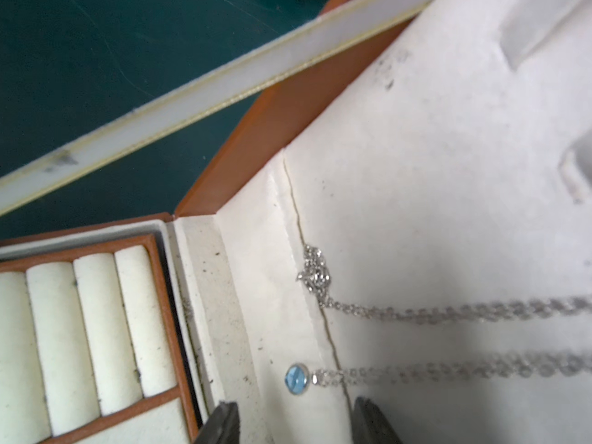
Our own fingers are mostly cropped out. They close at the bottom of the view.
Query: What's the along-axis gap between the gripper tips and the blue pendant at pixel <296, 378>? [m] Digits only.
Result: 0.019
